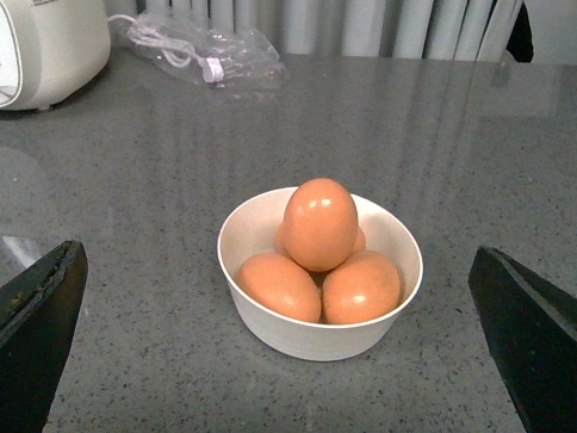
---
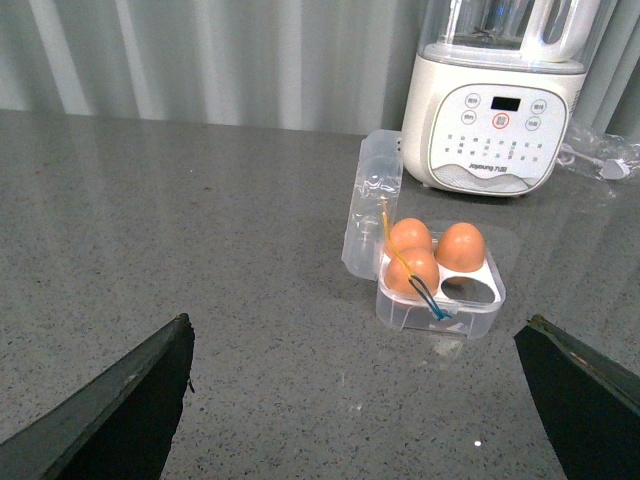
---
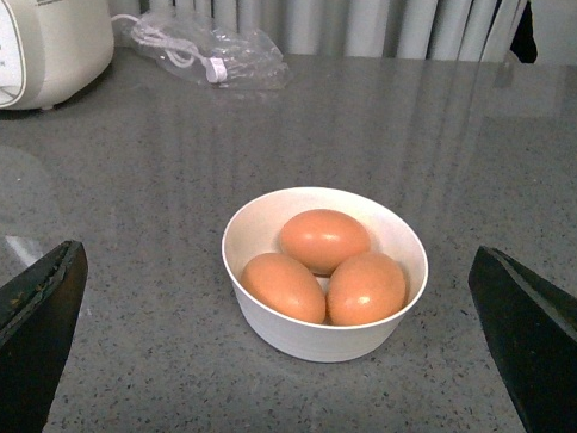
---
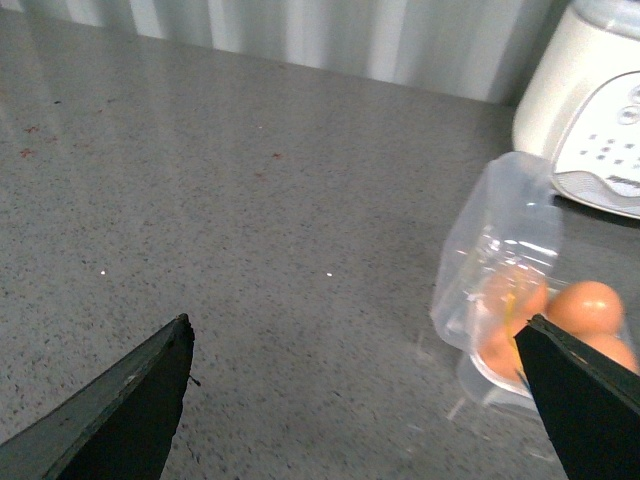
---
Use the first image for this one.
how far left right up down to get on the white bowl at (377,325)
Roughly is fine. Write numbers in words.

Right seven centimetres / down thirteen centimetres

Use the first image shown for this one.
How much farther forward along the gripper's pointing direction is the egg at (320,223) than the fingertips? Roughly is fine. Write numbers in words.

Thirteen centimetres

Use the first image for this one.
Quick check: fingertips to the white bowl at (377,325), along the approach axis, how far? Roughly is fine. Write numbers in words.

Nine centimetres

